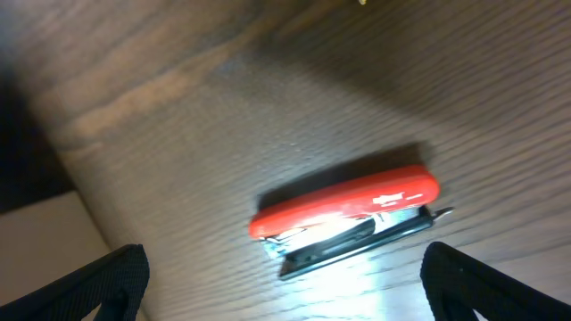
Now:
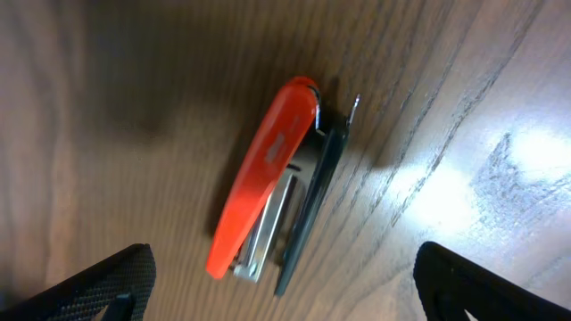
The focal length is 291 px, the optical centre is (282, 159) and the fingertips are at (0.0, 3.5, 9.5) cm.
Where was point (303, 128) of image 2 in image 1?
[419, 202]
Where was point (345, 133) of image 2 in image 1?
[429, 224]
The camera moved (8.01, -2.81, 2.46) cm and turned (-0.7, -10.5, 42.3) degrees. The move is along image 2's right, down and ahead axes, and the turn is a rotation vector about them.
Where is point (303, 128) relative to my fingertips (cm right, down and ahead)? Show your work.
Same point in image 1: (419, 202)
Lens distortion: small
Corrected for the turn = (419, 202) rotated by (0.7, 10.5, -42.3) degrees = (478, 68)
Shift in x = 478 − 303 = 175 px
Pixels from centre = 478 − 282 = 196 px
Depth = (focal length × move right − pixels from centre × move ahead) ÷ shift = (291 × 8.01 − 196 × 2.46) ÷ 175 = (2330.91 − 482.16) ÷ 175 = 1848.75 ÷ 175 = 10.6 cm
Right of the camera = (x − centre x) × depth ÷ focal length = (303 − 282) × 10.6 ÷ 291 = 0.8 cm
Down from the camera = (y − centre y) × depth ÷ focal length = (128 − 159) × 10.6 ÷ 291 = -1.1 cm
Offset = (right, down, depth) − fingertips = (0.8, -1.1, 10.6) − (0.0, 3.5, 9.5) = (0.8, -4.6, 1.1) cm
Between the fingers? no
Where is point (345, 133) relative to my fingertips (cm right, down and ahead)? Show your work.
Same point in image 1: (429, 224)
Lens distortion: small
Corrected for the turn = (429, 224) rotated by (0.7, 10.5, -42.3) degrees = (505, 78)
Shift in x = 505 − 345 = 160 px
Pixels from centre = 505 − 282 = 223 px
Depth = (focal length × move right − pixels from centre × move ahead) ÷ shift = (291 × 8.01 − 223 × 2.46) ÷ 160 = (2330.91 − 548.58) ÷ 160 = 1782.33 ÷ 160 = 11.1 cm
Right of the camera = (x − centre x) × depth ÷ focal length = (345 − 282) × 11.1 ÷ 291 = 2.4 cm
Down from the camera = (y − centre y) × depth ÷ focal length = (133 − 159) × 11.1 ÷ 291 = -1.0 cm
Offset = (right, down, depth) − fingertips = (2.4, -1.0, 11.1) − (0.0, 3.5, 9.5) = (2.4, -4.5, 1.6) cm
Between the fingers? no
